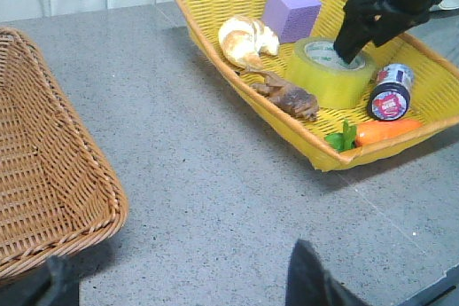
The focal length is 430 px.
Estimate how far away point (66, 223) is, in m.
0.390
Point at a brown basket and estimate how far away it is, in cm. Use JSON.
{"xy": [13, 185], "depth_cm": 41.3}
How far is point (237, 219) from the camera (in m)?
0.435
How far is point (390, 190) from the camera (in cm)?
49.1
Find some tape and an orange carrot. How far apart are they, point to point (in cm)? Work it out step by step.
Tape: at (337, 82), depth ≈ 55.1 cm
Orange carrot: at (372, 132), depth ≈ 48.7 cm
Offset across the image ≈ 7.5 cm
Depth offset = 55.1 - 48.7 = 6.4 cm
Distance = √(offset across the image² + depth offset²) = √(7.5² + 6.4²) = 9.9 cm
